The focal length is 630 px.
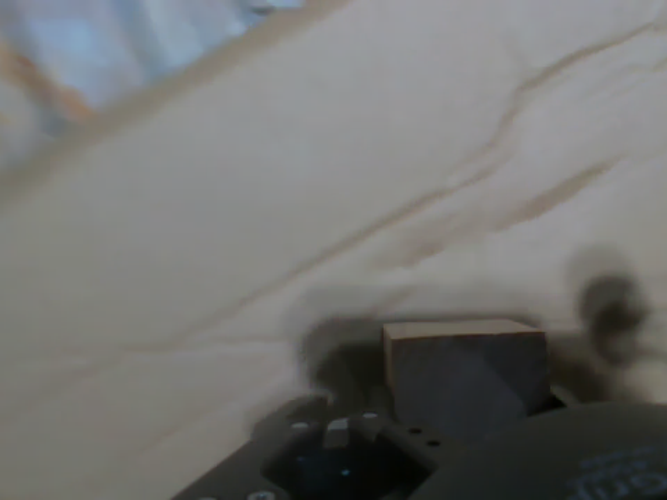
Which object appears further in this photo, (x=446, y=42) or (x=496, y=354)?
(x=446, y=42)

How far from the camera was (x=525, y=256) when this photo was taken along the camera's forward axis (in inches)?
10.03

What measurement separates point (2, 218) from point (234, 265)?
0.091 m

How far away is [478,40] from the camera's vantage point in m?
0.251

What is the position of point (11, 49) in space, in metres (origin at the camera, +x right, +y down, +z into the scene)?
(-0.127, -0.079, 0.255)

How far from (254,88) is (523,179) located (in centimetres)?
11.4

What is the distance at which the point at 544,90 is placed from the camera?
0.252m

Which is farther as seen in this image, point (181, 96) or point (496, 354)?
point (181, 96)

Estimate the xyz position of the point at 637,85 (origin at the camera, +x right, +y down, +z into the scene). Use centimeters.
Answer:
(12.4, -6.7, 25.3)

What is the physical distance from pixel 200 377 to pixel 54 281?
6.8 centimetres

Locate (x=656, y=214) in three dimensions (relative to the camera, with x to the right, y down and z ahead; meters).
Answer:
(0.133, -0.015, 0.255)

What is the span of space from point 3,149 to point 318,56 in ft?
0.427

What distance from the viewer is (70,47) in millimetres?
255

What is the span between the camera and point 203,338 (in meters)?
0.252

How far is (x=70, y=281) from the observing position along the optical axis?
0.824ft

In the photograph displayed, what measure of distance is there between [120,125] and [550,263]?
182 mm

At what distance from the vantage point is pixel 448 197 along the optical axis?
0.253m

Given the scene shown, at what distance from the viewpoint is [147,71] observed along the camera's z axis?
256 mm

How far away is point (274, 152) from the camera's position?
251mm

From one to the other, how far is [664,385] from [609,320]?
0.036 m
